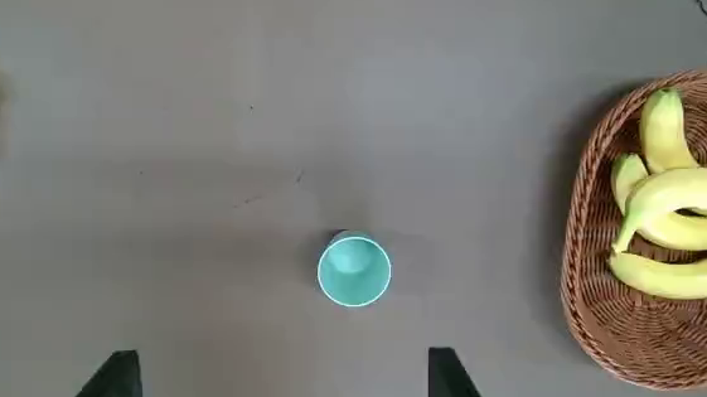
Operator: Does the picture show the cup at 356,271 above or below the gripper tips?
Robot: Above
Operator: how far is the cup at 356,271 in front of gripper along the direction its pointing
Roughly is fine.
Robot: 42 cm
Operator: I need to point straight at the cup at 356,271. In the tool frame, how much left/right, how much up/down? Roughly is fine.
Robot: Right 6 cm, down 10 cm
